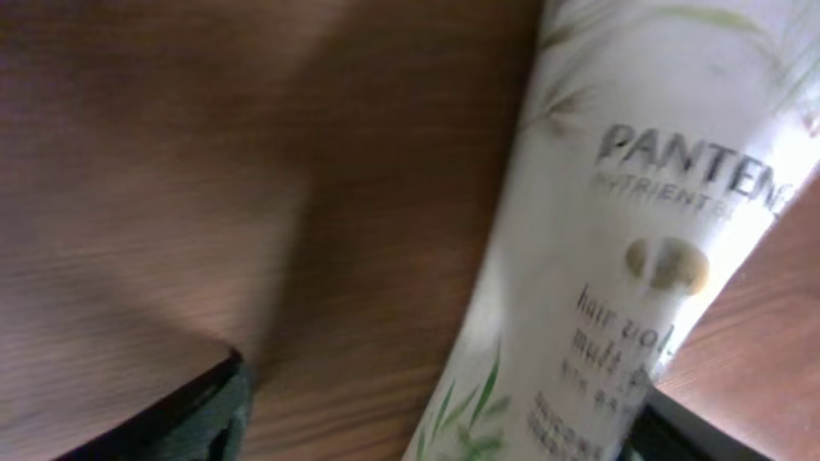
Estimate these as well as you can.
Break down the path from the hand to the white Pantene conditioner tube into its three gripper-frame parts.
0.037m right, 0.058m up and 0.014m back, gripper frame.

